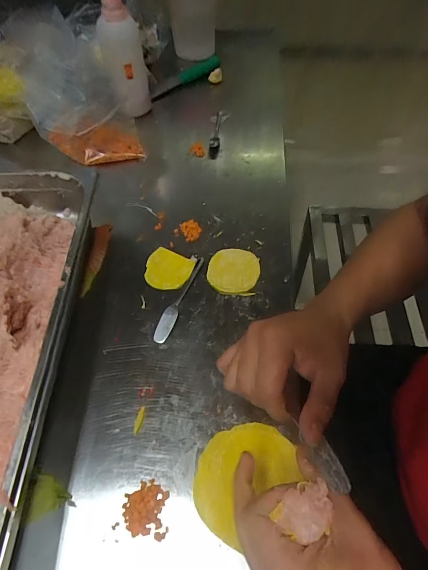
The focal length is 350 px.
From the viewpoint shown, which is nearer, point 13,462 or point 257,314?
point 13,462

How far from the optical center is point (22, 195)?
536mm

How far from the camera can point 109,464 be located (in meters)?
0.335

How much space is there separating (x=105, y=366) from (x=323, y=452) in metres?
0.267

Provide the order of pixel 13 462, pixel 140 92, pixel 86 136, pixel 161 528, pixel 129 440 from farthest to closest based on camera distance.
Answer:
pixel 140 92
pixel 86 136
pixel 129 440
pixel 161 528
pixel 13 462

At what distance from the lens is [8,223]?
431 millimetres

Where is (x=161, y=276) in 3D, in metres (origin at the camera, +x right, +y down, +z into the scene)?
(-0.070, -0.010, 0.477)

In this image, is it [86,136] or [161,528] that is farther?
[86,136]

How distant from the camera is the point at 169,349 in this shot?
0.413m

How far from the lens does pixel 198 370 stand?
1.298 ft

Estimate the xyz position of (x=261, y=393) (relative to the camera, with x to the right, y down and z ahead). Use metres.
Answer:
(0.036, 0.084, 0.257)

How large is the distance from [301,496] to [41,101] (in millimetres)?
663

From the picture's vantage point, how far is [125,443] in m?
0.347

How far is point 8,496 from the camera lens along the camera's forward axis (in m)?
0.260

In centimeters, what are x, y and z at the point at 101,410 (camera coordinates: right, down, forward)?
(-12.1, 13.6, 37.2)

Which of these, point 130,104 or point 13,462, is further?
point 130,104

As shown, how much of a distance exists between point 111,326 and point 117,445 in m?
0.148

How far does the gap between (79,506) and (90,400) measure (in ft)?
0.333

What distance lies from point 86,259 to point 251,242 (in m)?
0.236

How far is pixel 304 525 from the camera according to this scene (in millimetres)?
204

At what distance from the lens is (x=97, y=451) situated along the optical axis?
0.344 meters

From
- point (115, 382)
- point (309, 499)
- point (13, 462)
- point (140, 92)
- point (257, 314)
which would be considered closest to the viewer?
point (309, 499)
